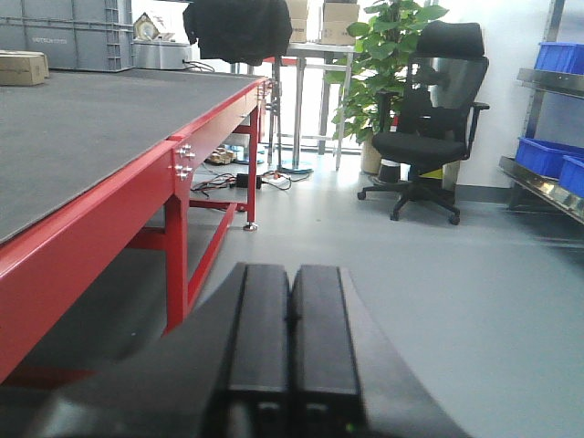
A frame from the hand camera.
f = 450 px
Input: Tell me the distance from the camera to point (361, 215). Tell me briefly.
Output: The distance between the lens and point (361, 215) is 279 centimetres.
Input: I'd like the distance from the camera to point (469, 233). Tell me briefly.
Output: Point (469, 233) sits 261 centimetres from the camera.
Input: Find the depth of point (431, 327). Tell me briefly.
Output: The z-distance from the camera to point (431, 327) is 169 centimetres.
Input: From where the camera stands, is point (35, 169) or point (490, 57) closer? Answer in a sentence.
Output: Of point (35, 169) and point (490, 57), nearest the camera position is point (35, 169).
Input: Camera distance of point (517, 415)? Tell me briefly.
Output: Point (517, 415) has a depth from the camera of 129 centimetres.
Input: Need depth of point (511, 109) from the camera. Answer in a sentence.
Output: From the look of it, point (511, 109) is 295 centimetres from the camera.
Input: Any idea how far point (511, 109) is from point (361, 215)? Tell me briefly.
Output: The distance separating point (511, 109) and point (361, 215) is roughly 122 centimetres.
